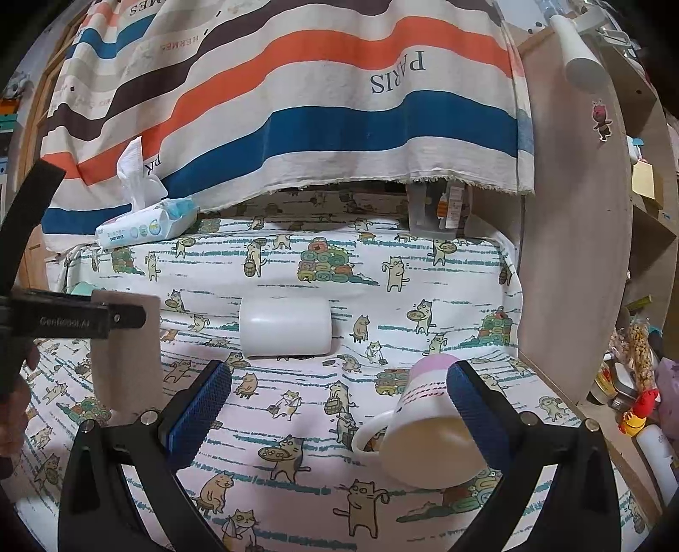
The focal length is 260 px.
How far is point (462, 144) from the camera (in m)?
0.25
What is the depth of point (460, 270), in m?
0.36
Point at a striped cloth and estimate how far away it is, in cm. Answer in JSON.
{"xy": [244, 98], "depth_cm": 31.6}
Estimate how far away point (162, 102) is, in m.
0.34
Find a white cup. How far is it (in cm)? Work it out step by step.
Pixel: (276, 326)
Edges: (239, 326), (331, 326)
Apparent size = 331 - 239 = 92 px
True size: about 11.0 cm
Distance = focal length * true size / apparent size = 260 * 11.0 / 92 = 31.1 cm
